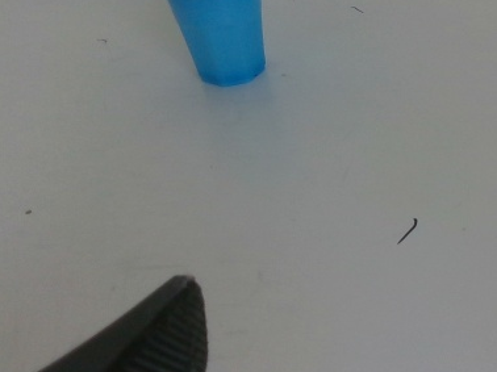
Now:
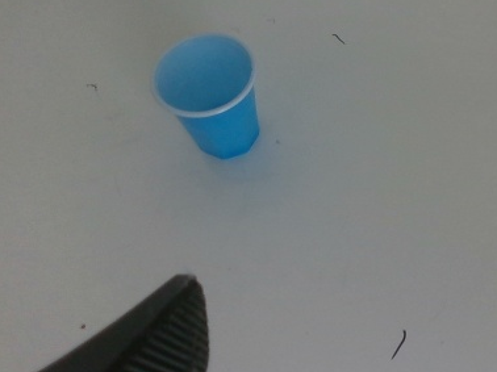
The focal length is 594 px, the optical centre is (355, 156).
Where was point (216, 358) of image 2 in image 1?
[178, 241]
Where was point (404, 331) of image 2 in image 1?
[415, 219]
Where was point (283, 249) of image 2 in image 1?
[276, 151]
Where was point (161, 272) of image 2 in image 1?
[132, 169]
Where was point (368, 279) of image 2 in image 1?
[374, 175]
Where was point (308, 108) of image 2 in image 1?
[319, 52]
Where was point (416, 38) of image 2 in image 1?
[435, 8]
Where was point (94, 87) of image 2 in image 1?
[104, 41]
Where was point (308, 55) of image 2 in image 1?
[324, 20]
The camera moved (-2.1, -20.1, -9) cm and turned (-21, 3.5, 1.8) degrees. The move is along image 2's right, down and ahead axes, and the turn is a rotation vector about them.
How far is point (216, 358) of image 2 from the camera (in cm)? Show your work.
In image 1: (178, 241)
Lens distortion: small
Corrected for the turn = (178, 241) rotated by (21, -3.5, -1.8) degrees = (134, 26)
Parallax in y = 26 - 358 = -332 px
Pixels from centre = 26 - 156 = -130 px
Depth = (focal length × move down - pixels from centre × move ahead) / parallax = (594 × (-20.1) - (-130) × (-9)) / (-332) = (-11939.4 - 1170) / (-332) = -13109.4 / (-332) = 39.5 cm
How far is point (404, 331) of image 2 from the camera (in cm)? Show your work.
In image 1: (415, 219)
Lens distortion: small
Corrected for the turn = (415, 219) rotated by (21, -3.5, -1.8) degrees = (378, -4)
Parallax in y = -4 - 331 = -335 px
Pixels from centre = -4 - 156 = -160 px
Depth = (focal length × move down - pixels from centre × move ahead) / parallax = (594 × (-20.1) - (-160) × (-9)) / (-335) = (-11939.4 - 1440) / (-335) = -13379.4 / (-335) = 39.9 cm
